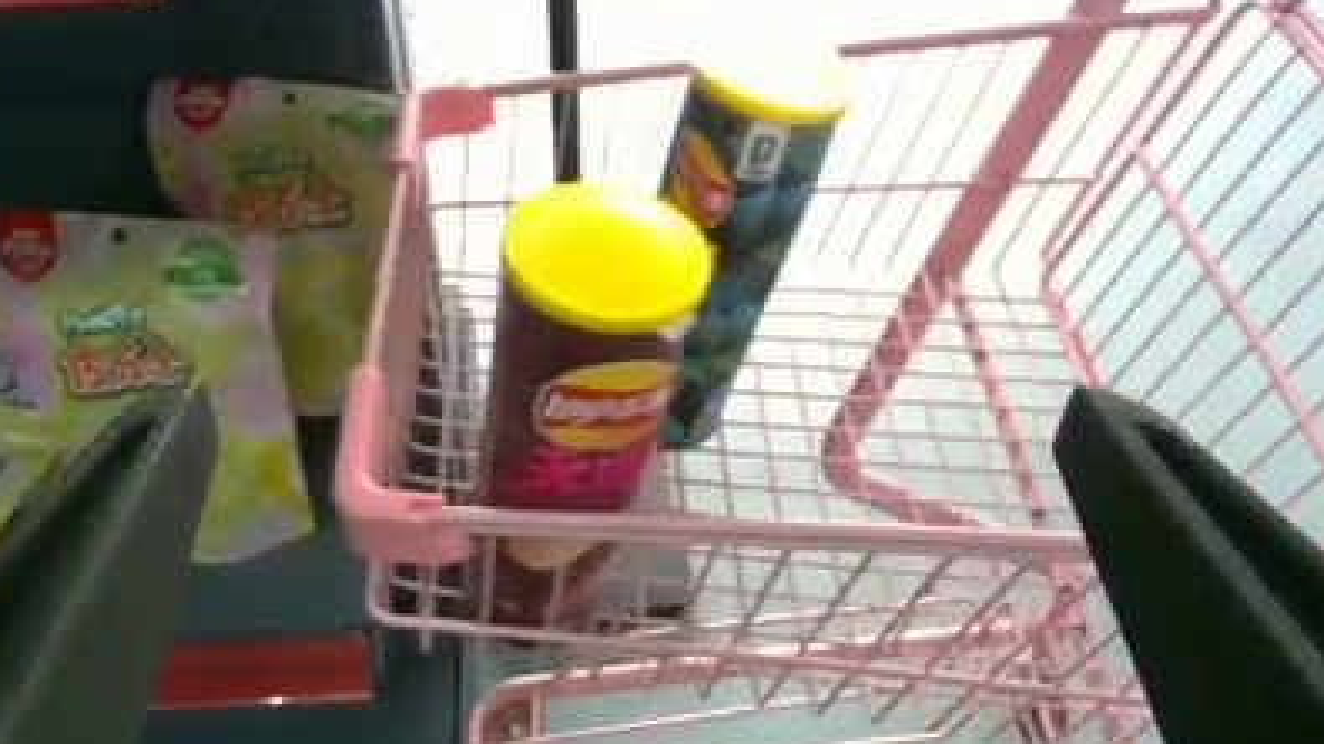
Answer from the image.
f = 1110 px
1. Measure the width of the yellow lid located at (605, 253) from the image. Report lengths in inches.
roughly 3 inches
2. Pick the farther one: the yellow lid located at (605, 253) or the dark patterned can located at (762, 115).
The dark patterned can, I'd say.
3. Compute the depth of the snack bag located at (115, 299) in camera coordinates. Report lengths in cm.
57 centimetres.
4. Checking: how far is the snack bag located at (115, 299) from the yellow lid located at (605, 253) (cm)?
32 centimetres
